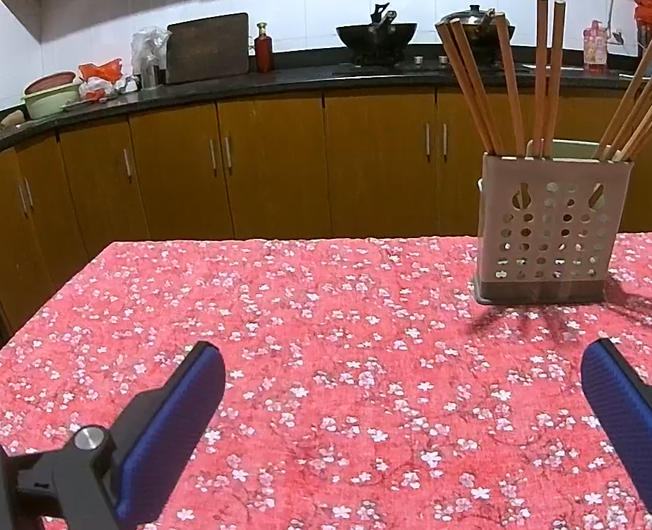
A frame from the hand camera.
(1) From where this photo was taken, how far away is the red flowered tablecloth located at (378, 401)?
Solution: 290 millimeters.
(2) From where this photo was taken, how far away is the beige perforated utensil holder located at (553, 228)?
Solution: 328 millimeters.
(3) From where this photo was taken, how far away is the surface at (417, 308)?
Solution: 384 millimeters.
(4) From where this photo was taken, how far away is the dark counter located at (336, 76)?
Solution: 1352 millimeters.
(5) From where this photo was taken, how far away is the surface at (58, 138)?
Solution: 1484 millimeters.
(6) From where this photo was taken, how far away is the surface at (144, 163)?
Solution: 1502 millimeters.
